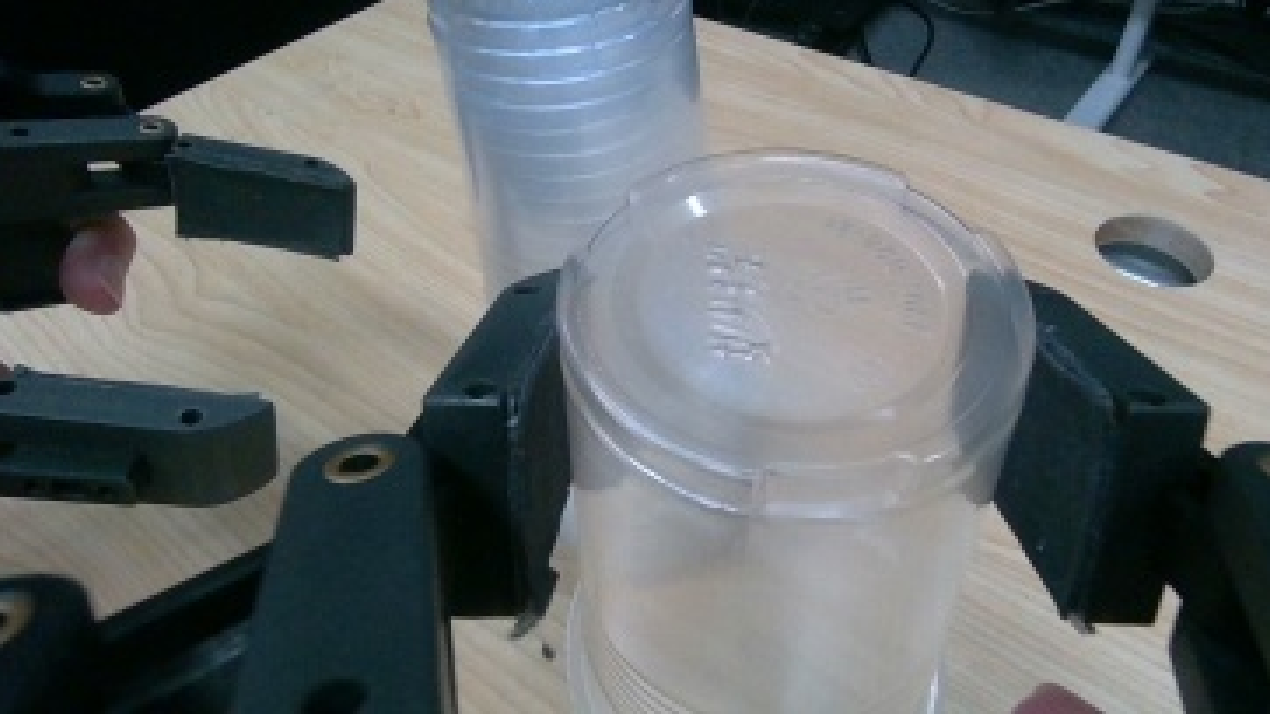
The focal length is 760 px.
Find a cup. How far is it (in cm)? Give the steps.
Location: (795, 320)
Endpoints: (572, 432), (1009, 432)
Apparent size = 1009 - 572 = 437 px
Real size ~ 4.3 cm
Distance from the camera = focal length * real size / apparent size = 760 * 4.3 / 437 = 7.5 cm
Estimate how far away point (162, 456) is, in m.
0.128
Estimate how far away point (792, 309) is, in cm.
7.9
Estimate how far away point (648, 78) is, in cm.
14.1
